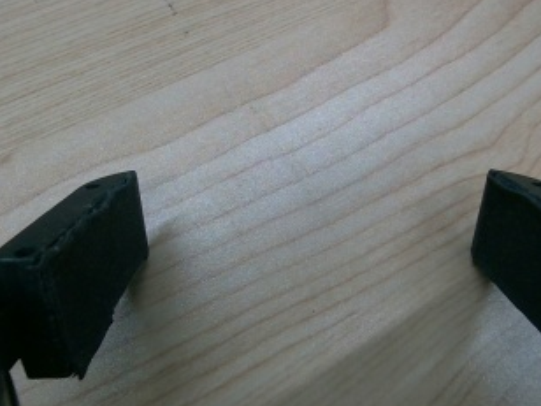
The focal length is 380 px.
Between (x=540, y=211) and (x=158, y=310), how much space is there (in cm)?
8.4

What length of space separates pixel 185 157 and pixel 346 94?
5.3 cm

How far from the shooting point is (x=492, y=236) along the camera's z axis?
0.267 ft

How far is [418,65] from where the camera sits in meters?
0.121

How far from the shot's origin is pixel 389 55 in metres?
0.123

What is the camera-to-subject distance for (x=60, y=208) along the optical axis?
0.072 m

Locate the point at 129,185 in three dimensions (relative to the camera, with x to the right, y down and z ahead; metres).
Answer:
(-0.030, -0.004, 0.082)

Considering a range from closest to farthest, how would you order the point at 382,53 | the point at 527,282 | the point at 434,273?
the point at 527,282
the point at 434,273
the point at 382,53

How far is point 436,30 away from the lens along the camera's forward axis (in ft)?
0.417

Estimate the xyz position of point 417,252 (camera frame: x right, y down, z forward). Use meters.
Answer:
(0.038, 0.013, 0.097)

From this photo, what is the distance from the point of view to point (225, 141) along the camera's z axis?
110mm

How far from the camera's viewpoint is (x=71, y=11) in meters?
0.131

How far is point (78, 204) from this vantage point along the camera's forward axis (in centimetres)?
7.3

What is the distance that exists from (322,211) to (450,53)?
0.073 meters

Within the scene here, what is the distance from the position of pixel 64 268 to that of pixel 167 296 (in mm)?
35

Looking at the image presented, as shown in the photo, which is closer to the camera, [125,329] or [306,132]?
[125,329]

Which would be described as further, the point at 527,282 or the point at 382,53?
the point at 382,53

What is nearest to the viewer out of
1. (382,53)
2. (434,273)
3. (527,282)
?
(527,282)

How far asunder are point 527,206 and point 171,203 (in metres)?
0.082

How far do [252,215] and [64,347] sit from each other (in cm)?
5.3

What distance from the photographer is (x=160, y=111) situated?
0.375 feet

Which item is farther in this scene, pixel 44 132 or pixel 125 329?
pixel 44 132

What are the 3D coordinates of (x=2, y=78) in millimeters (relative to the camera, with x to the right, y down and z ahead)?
(-83, -39, 120)
